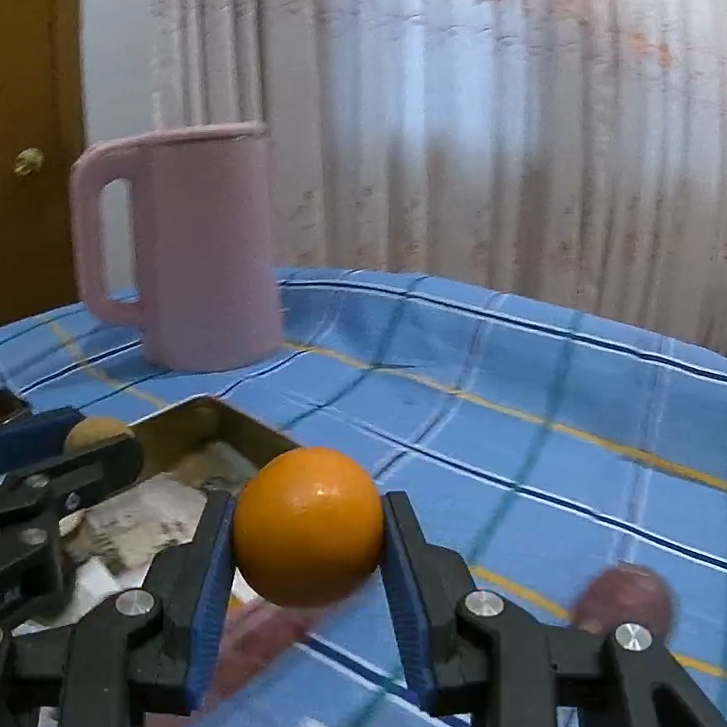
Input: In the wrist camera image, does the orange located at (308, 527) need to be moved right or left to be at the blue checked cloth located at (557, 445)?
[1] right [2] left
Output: [1] right
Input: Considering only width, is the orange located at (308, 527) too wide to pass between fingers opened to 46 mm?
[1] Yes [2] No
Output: [2] No
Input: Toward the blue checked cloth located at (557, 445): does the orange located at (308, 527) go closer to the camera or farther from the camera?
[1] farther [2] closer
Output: [1] farther
